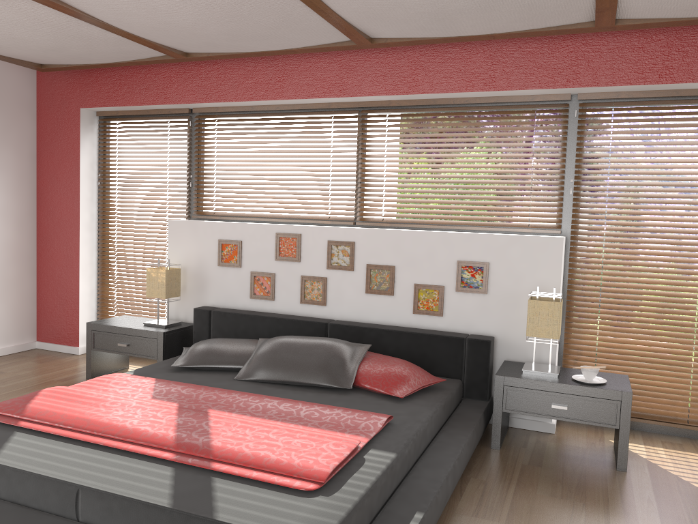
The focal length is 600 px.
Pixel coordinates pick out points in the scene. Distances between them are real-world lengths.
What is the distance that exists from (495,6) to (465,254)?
1.49m

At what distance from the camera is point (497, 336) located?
3.80 metres

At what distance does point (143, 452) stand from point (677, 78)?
3.40 meters

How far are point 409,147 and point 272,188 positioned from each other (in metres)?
1.13

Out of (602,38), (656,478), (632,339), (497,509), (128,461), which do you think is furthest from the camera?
(632,339)

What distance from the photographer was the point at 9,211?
5.08m

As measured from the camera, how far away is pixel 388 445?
101 inches

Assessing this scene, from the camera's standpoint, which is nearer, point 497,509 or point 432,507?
point 432,507

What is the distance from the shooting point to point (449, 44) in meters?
3.92

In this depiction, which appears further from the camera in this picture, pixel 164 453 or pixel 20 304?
pixel 20 304

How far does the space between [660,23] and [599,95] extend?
1.92 ft

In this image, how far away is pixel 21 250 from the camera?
5.22 m

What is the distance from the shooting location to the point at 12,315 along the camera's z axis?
5.18 meters

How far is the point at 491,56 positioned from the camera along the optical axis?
382 cm

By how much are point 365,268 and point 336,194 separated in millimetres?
674

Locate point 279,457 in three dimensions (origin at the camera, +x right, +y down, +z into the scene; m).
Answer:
(-0.26, 0.74, 2.28)

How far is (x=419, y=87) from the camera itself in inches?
158

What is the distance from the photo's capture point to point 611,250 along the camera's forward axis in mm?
3791

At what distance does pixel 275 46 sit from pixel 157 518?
2952mm

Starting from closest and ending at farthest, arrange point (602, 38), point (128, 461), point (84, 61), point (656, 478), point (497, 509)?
1. point (128, 461)
2. point (497, 509)
3. point (656, 478)
4. point (602, 38)
5. point (84, 61)

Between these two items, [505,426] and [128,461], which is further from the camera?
[505,426]

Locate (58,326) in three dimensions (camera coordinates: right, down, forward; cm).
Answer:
(-255, 57, 531)

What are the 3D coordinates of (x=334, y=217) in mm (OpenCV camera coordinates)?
(-108, -325, 4475)
